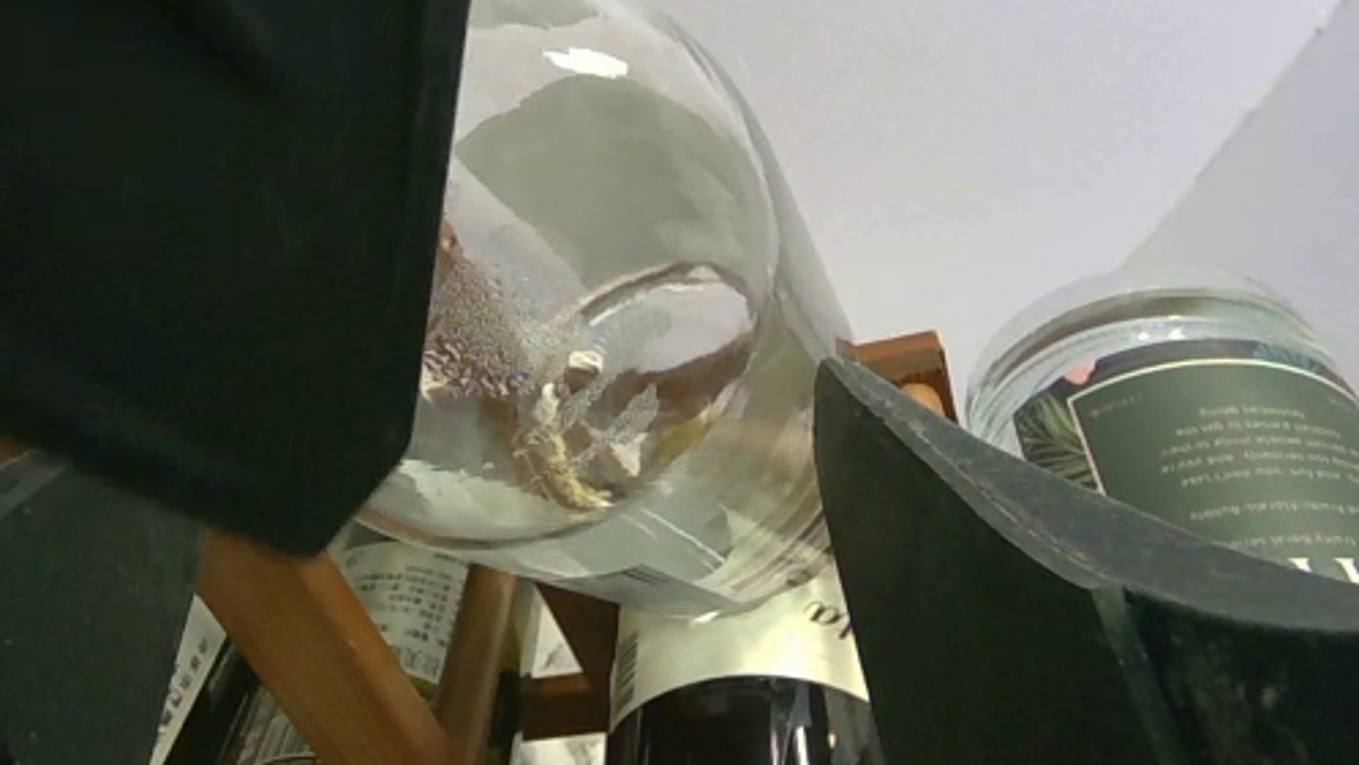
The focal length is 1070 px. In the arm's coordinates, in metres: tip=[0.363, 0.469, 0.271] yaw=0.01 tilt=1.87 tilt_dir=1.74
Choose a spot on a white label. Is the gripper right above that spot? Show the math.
White label: at (799, 635)
Going straight down, the gripper lands at: (350, 665)
Gap right in the image ≈ 0.101 m
Gap up in the image ≈ 0.046 m
Image right, in the arm's axes = (cos(yaw), sin(yaw)) = (cos(0.01), sin(0.01)) = (1.000, 0.010)
Image up, in the arm's axes = (-sin(yaw), cos(yaw)) = (-0.010, 1.000)
Move = gap right × image right + gap up × image up = 0.101 × (1.000, 0.010) + 0.046 × (-0.010, 1.000) = (0.101, 0.047) m
Target = tip + move = (0.363, 0.469) + (0.101, 0.047) = (0.464, 0.516) m
Length of the move = √(0.101² + 0.047²) = 0.111 m
Lined up (within 0.02 m)? 0.111 ≥ 0.02, so no
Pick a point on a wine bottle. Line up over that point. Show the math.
Wine bottle: at (736, 698)
Going straight down, the gripper lands at: (350, 665)
Gap right in the image ≈ 0.089 m
Gap up in the image ≈ 0.033 m, after correcting for the viewing angle (in raw pixels, the point is below the landing spot)
Image right, in the arm's axes = (cos(yaw), sin(yaw)) = (cos(0.01), sin(0.01)) = (1.000, 0.010)
Image up, in the arm's axes = (-sin(yaw), cos(yaw)) = (-0.010, 1.000)
Move = gap right × image right + gap up × image up = 0.089 × (1.000, 0.010) + 0.033 × (-0.010, 1.000) = (0.089, 0.034) m
Target = tip + move = (0.363, 0.469) + (0.089, 0.034) = (0.452, 0.503) m
Length of the move = √(0.089² + 0.034²) = 0.095 m
Lined up before the move (within 0.02 m)? 0.095 ≥ 0.02, so no
